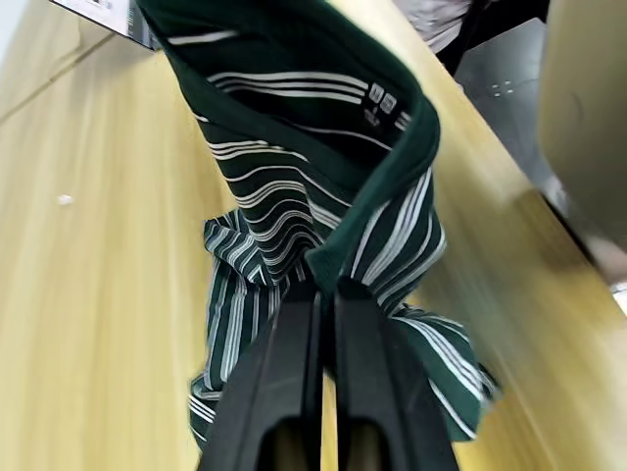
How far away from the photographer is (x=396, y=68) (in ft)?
0.320

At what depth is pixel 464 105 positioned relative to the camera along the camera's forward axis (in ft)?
1.046

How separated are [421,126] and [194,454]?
1.075ft

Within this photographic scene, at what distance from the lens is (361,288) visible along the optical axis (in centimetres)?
8.6

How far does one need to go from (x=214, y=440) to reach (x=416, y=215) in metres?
0.094

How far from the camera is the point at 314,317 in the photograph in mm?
73

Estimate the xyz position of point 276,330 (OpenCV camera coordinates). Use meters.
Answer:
(-0.010, 0.018, 0.070)

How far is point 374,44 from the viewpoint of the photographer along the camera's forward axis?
92mm

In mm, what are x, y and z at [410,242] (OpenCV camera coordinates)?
(38, -5, 122)

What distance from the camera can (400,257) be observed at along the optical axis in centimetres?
12.3

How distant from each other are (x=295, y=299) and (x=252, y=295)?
189 millimetres

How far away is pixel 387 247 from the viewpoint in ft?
0.362

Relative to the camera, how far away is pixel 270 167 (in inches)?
6.05

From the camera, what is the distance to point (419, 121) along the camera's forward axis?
0.092 metres

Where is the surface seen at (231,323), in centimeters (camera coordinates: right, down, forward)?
(-7.5, 5.9, 25.7)
